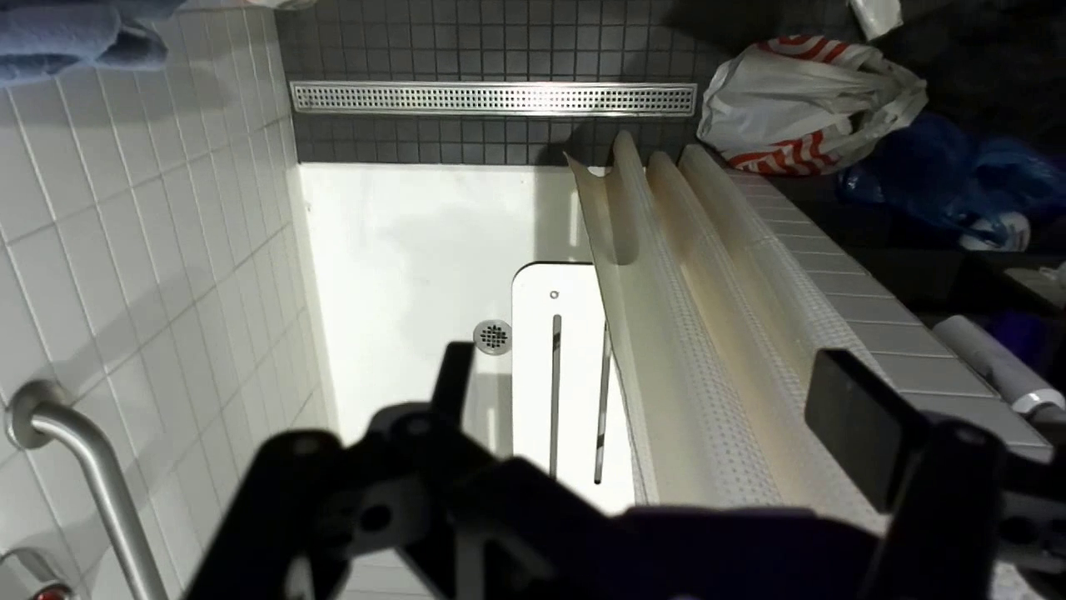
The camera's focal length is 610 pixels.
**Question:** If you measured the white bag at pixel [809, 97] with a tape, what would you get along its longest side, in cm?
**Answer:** About 48.4cm

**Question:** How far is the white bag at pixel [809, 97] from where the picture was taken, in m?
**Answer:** About 1.310m

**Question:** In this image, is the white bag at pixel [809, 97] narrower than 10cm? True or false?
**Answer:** False

